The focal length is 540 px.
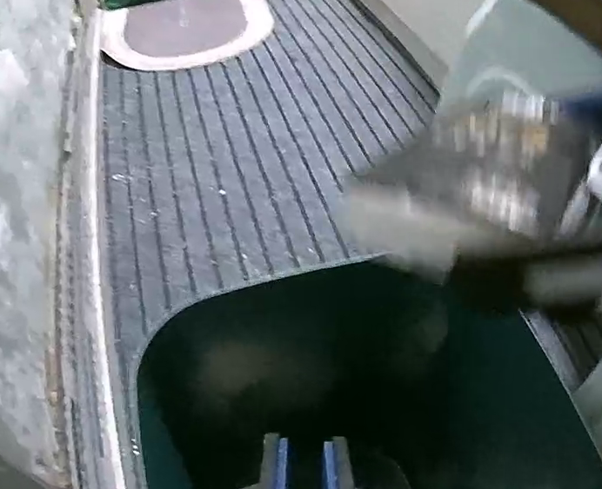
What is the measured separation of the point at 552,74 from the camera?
0.26 meters

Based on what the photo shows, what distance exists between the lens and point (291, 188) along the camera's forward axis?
77.1 cm

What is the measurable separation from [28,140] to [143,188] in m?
0.28

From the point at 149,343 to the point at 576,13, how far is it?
28.1 cm

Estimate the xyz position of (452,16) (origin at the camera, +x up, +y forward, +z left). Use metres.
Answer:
(0.387, 0.813, -0.249)

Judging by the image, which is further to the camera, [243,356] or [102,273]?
[102,273]

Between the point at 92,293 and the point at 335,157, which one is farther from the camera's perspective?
the point at 335,157

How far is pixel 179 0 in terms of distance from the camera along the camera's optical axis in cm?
121.7

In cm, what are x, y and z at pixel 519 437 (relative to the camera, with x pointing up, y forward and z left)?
(-11.9, 30.4, -14.0)

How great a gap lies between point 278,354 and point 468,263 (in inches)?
9.80

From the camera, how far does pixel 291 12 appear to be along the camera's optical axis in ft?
3.82

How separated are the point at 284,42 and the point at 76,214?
25.45 inches

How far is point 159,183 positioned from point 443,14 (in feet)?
1.80

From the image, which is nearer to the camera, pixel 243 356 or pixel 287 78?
pixel 243 356

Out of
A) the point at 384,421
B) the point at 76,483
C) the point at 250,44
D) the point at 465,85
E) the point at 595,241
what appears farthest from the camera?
the point at 250,44

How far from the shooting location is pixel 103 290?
59.9cm

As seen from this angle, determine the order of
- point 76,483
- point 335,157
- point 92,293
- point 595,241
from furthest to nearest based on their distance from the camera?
point 335,157 > point 92,293 > point 76,483 > point 595,241

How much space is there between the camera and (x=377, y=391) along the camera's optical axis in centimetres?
42.3

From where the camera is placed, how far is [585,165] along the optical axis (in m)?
0.13

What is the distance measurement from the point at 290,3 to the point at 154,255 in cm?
80.6

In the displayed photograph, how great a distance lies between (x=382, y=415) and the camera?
455 millimetres

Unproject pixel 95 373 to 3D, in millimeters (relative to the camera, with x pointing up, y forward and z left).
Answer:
(-126, 503, 209)

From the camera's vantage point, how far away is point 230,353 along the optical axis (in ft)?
1.08
